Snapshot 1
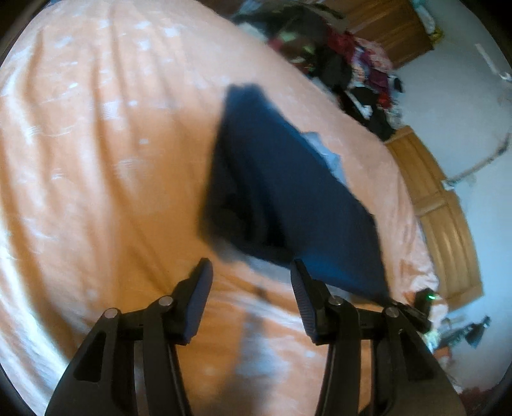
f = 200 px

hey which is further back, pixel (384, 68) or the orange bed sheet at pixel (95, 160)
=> pixel (384, 68)
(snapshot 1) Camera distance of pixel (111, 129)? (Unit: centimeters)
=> about 10.3 centimetres
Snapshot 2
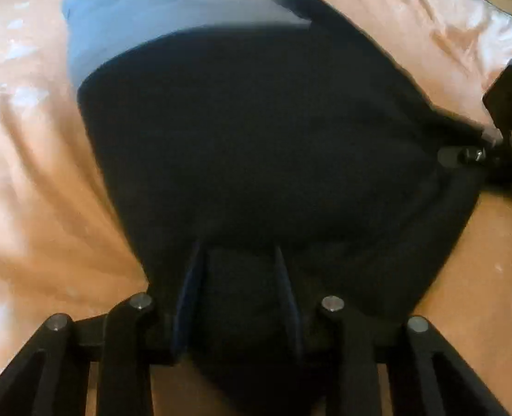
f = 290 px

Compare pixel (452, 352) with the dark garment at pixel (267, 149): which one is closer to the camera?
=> pixel (452, 352)
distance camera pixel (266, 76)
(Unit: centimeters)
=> about 17.7 centimetres
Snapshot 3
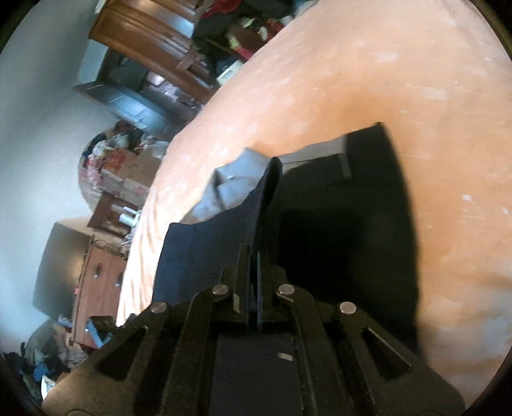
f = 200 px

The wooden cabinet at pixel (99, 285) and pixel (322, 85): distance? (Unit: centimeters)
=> about 141.5 centimetres
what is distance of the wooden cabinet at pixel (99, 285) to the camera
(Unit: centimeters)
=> about 88.4 centimetres
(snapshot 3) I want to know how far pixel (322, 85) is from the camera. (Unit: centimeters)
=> about 28.3 centimetres
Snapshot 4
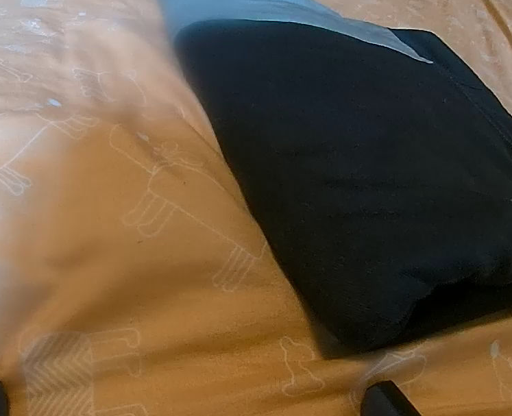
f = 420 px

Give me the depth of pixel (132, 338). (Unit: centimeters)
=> about 9.8 centimetres
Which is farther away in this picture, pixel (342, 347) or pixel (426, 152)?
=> pixel (426, 152)
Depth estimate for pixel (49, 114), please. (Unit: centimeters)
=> about 14.4 centimetres
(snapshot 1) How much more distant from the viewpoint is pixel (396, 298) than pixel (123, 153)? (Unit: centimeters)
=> about 34.1 centimetres
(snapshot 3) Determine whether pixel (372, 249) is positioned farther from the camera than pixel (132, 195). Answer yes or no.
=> no
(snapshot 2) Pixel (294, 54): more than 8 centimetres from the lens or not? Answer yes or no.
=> yes
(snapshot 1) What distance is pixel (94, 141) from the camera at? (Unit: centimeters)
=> about 9.1 centimetres
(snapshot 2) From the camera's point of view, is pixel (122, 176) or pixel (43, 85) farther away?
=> pixel (43, 85)
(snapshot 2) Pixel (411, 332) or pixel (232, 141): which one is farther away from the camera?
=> pixel (232, 141)
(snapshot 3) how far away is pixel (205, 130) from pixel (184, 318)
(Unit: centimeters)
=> about 71.5 centimetres
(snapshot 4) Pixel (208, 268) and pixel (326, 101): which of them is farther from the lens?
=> pixel (326, 101)
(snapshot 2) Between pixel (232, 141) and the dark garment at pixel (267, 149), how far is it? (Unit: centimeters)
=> about 1.9 centimetres
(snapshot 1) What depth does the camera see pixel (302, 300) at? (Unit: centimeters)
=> about 8.8 centimetres
